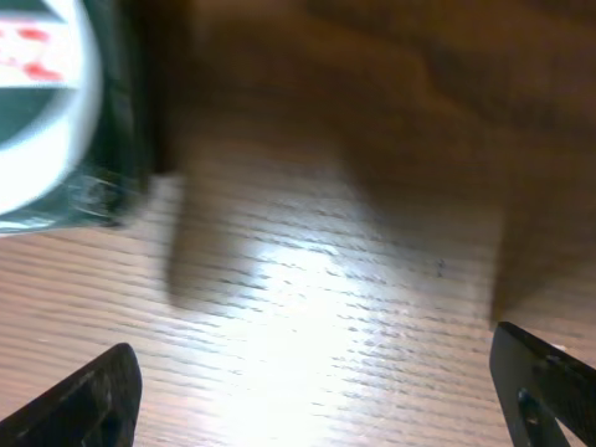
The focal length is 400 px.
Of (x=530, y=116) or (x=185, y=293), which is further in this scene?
(x=185, y=293)

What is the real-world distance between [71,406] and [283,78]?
73 mm

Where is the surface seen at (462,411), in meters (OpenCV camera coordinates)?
(0.047, 0.054, 0.113)

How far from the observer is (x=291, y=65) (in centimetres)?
8.2

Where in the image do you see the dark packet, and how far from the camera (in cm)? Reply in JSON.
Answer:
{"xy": [3, 113], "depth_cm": 6.4}

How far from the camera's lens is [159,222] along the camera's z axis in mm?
100

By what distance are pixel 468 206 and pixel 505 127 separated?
18 mm

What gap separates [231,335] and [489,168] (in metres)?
0.078

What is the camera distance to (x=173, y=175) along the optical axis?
0.095m

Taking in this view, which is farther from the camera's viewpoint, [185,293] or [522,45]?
[185,293]

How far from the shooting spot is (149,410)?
0.127 m

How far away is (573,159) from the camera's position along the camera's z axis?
8.3 cm

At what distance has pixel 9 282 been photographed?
4.45 inches

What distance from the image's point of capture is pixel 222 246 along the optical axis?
101 mm

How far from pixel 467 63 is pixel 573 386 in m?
0.061

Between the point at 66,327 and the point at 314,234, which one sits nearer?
the point at 314,234

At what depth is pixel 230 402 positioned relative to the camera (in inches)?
4.80

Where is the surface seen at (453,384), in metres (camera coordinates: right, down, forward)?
(0.043, 0.044, 0.110)
